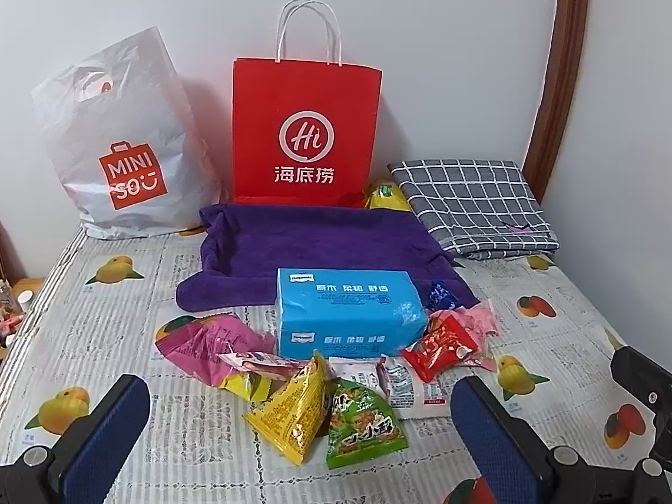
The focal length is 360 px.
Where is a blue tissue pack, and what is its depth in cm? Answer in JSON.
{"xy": [344, 314], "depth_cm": 35.7}
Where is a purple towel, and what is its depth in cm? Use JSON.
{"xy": [252, 239], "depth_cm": 56.1}
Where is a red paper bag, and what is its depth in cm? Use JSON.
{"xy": [301, 117], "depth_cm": 51.3}
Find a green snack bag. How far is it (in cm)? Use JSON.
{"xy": [364, 425], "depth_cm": 27.4}
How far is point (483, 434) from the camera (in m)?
0.086
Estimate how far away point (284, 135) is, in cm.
52.8
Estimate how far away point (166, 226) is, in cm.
55.6
